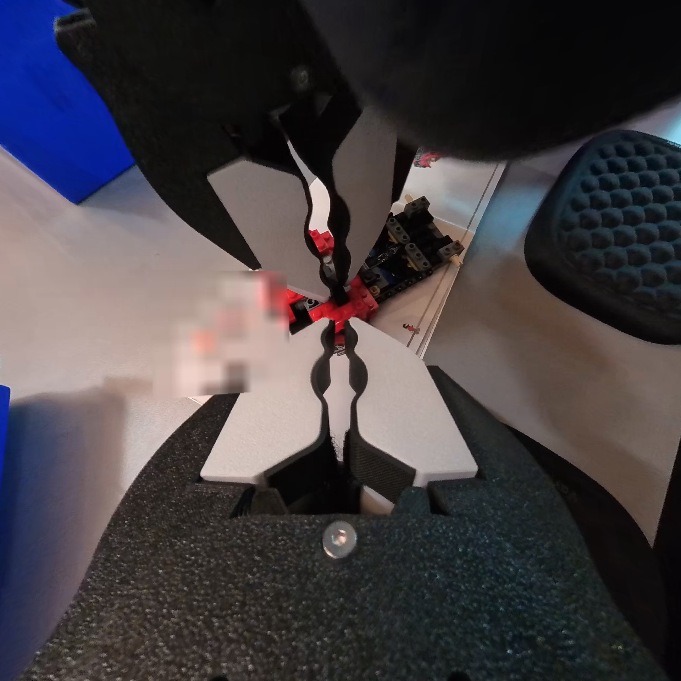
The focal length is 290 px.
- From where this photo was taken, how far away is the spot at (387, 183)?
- About 113 mm.
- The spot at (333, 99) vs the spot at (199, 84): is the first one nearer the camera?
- No.
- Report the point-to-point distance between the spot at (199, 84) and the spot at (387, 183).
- About 70 mm.
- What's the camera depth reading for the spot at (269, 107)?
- About 72 mm.
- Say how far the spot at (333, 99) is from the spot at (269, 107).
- About 32 mm.
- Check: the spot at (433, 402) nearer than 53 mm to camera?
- No.
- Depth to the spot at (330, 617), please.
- About 41 mm.
